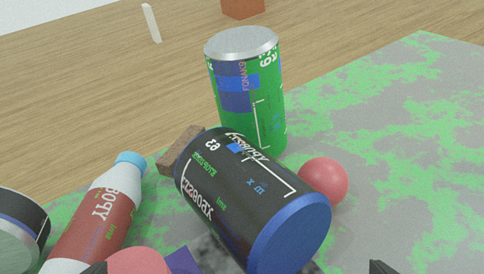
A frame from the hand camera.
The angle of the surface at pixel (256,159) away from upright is 71 degrees.
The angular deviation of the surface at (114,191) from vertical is 57 degrees.
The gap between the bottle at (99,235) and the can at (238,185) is 1.6 inches.
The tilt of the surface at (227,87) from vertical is 0 degrees.
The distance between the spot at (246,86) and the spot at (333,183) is 4.1 inches.
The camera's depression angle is 38 degrees.
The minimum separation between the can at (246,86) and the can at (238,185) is 0.4 inches.
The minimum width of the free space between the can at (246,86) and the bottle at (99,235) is 3.2 inches.
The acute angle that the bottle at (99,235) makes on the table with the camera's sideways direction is 85 degrees.
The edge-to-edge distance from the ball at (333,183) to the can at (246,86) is 1.8 inches.
